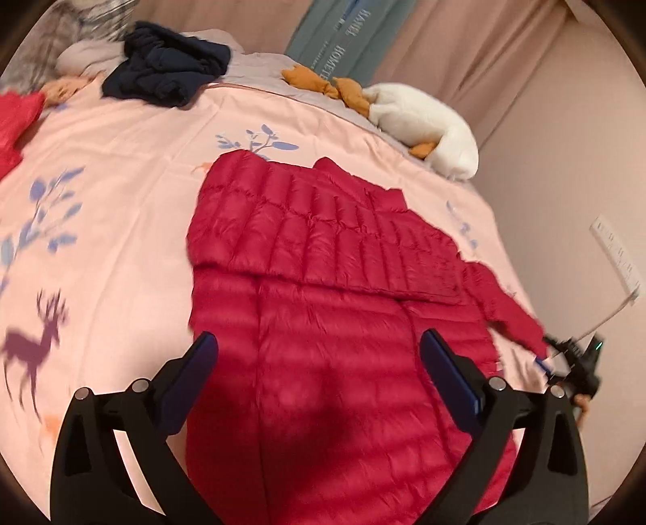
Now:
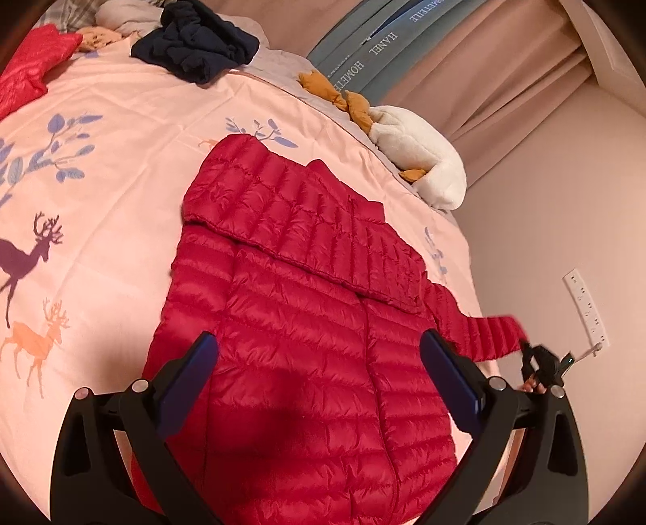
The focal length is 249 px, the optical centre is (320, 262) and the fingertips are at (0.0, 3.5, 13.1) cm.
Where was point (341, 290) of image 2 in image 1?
[380, 300]
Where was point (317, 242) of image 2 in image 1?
[344, 253]
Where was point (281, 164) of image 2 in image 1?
[285, 174]
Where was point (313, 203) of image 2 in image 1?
[330, 210]
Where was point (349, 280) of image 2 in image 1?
[385, 288]
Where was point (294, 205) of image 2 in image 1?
[309, 217]
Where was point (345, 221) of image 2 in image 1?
[367, 220]
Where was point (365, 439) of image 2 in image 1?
[427, 456]
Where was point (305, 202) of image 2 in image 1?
[321, 210]
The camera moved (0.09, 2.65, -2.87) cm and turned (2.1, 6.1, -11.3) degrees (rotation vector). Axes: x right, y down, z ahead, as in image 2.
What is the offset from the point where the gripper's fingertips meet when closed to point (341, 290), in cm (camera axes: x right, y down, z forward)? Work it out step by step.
In image 1: (380, 300)
Lens distortion: small
Corrected for the turn = (380, 300) rotated by (-2.1, -6.1, 11.3) degrees = (344, 317)
Shift in y = 317 - 290 = 27 px
Pixels from centre = 317 - 262 = 55 px
Depth = (focal length · move down - pixels from centre · move ahead) / shift = (249 · 2.65 - 55 · (-2.87)) / 27 = (659.85 - (-157.85)) / 27 = 817.7 / 27 = 30.3 cm
Right of the camera ≈ 2.7 cm
Down from the camera ≈ 3.5 cm
Offset = (right, down, depth) - fingertips = (2.7, 3.5, 30.3) - (0.0, 3.5, 13.1) = (2.7, 0.0, 17.2) cm
Between the fingers? no
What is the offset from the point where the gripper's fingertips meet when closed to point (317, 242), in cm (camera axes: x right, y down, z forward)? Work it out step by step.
In image 1: (344, 253)
Lens distortion: small
Corrected for the turn = (344, 253) rotated by (-2.1, -6.1, 11.3) degrees = (318, 264)
Shift in y = 264 - 242 = 22 px
Pixels from centre = 264 - 262 = 2 px
Depth = (focal length · move down - pixels from centre · move ahead) / shift = (249 · 2.65 - 2 · (-2.87)) / 22 = (659.85 - (-5.74)) / 22 = 665.59 / 22 = 30.3 cm
Right of the camera = (x - centre x) · depth / focal length = (317 - 320) · 30.3 / 249 = -0.4 cm
Down from the camera = (y - centre y) · depth / focal length = (242 - 262) · 30.3 / 249 = -2.4 cm
Offset = (right, down, depth) - fingertips = (-0.4, -2.4, 30.3) - (0.0, 3.5, 13.1) = (-0.4, -5.9, 17.2) cm
Between the fingers? no
